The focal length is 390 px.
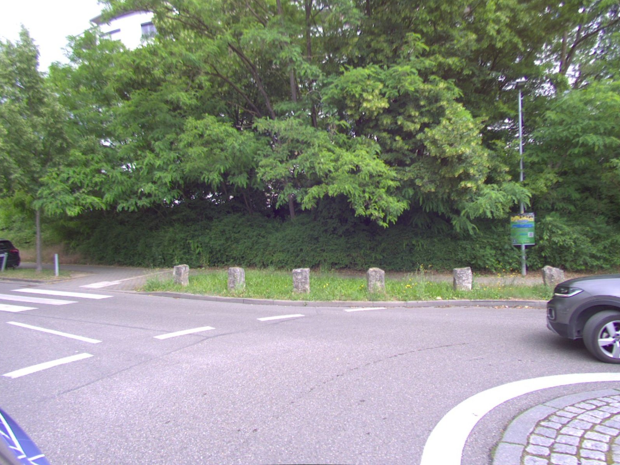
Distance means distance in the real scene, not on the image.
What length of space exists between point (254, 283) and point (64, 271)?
33.6 feet

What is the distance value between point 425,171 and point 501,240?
376cm

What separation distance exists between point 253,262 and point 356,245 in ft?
13.3

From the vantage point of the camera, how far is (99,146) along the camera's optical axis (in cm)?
1596

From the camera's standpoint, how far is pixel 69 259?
60.3 ft

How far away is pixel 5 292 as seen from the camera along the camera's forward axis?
11.7 meters

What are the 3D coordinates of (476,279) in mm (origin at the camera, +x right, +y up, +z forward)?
(4218, -1166, 9802)

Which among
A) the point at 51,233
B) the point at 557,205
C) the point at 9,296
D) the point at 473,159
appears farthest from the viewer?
the point at 51,233

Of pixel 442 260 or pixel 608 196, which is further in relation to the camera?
pixel 608 196

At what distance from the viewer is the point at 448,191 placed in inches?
419

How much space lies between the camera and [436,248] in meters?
12.8

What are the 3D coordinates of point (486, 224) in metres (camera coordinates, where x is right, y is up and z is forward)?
(6.36, 0.29, 13.87)

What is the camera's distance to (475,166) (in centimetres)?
996

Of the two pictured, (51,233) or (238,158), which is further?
(51,233)

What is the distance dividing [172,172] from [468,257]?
33.3 feet

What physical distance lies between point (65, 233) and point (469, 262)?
19.2m

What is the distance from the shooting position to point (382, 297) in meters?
9.15

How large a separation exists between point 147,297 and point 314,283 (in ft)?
15.1

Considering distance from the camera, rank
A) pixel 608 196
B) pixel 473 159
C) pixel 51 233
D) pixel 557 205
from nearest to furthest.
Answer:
pixel 473 159, pixel 557 205, pixel 608 196, pixel 51 233

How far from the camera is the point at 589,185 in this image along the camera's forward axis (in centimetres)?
1555

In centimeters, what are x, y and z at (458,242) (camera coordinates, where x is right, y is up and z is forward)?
(495, -33, 1287)

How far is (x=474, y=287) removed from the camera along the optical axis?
9.65m

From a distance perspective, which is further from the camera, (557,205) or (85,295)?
(557,205)
